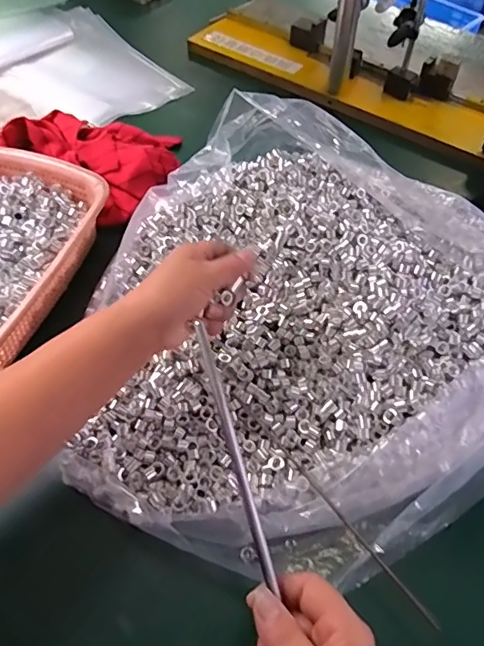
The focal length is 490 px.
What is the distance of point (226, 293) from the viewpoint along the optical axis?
43.6cm

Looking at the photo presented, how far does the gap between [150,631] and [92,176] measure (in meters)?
0.44

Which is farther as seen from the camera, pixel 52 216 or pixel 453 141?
pixel 453 141

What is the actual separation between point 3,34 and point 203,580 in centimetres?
89.3

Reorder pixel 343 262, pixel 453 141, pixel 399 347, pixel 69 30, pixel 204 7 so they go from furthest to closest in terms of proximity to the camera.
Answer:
pixel 204 7 > pixel 69 30 > pixel 453 141 > pixel 343 262 > pixel 399 347

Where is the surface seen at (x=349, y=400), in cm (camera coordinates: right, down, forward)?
(9.7, 6.8, 44.2)

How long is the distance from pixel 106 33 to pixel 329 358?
750 mm

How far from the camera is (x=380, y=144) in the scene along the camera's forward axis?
749 mm

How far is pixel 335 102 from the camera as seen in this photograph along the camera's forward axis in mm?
751

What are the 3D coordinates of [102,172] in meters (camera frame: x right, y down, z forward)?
(-0.172, -0.187, 0.605)

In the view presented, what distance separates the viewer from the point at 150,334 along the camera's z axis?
0.39 metres

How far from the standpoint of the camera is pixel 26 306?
0.45m

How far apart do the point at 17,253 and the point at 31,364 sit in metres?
0.21

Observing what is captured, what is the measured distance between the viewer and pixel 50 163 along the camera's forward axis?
573mm

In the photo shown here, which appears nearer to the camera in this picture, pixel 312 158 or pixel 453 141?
pixel 312 158

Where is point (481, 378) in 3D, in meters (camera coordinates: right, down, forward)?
(0.217, 0.049, 0.437)

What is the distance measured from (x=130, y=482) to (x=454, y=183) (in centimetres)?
59.8

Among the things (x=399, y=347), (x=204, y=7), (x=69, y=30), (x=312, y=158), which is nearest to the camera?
(x=399, y=347)

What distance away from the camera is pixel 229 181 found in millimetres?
571

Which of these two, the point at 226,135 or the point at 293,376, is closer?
the point at 293,376

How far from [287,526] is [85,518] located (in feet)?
0.53

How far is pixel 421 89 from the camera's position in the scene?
0.75m

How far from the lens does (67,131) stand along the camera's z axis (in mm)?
652
